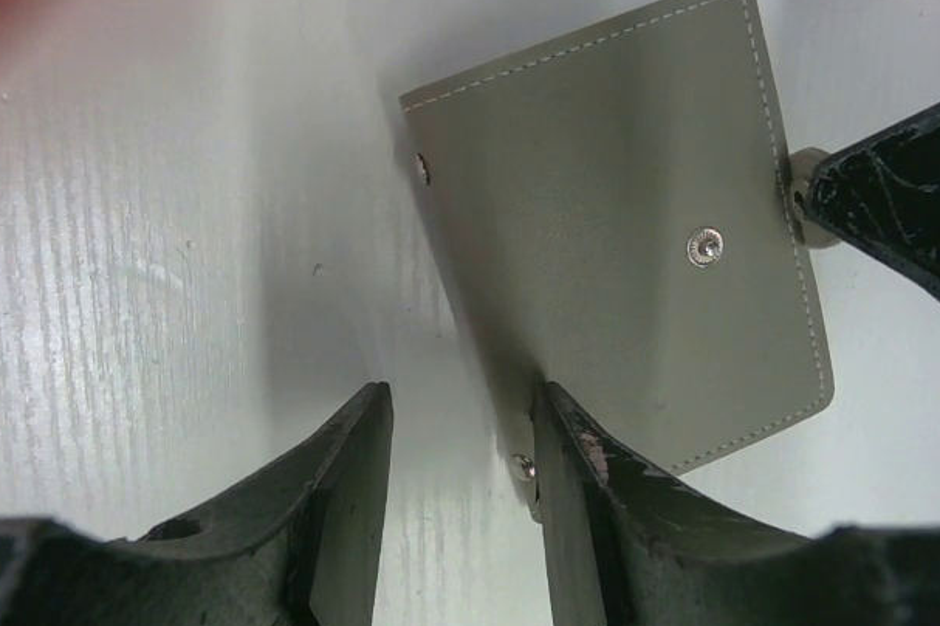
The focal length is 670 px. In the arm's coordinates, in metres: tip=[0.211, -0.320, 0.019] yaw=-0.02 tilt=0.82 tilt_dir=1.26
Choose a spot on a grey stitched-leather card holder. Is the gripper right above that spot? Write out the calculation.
Grey stitched-leather card holder: pixel (598, 143)
Going straight down, the gripper lands at: (448, 388)
Error right in the picture ≈ 0.033 m
Error up in the picture ≈ 0.058 m
Picture right, in the arm's axes = (cos(yaw), sin(yaw)) = (cos(-0.02), sin(-0.02)) = (1.000, -0.020)
Picture up, in the arm's axes = (-sin(yaw), cos(yaw)) = (0.020, 1.000)
Move = error right × picture right + error up × picture up = 0.033 × (1.000, -0.020) + 0.058 × (0.020, 1.000) = (0.034, 0.057) m
New position = tip + move = (0.211, -0.320) + (0.034, 0.057) = (0.245, -0.263) m
Distance to move = √(0.034² + 0.057²) = 0.066 m
Lined up (within 0.02 m)? 0.066 ≥ 0.02, so no
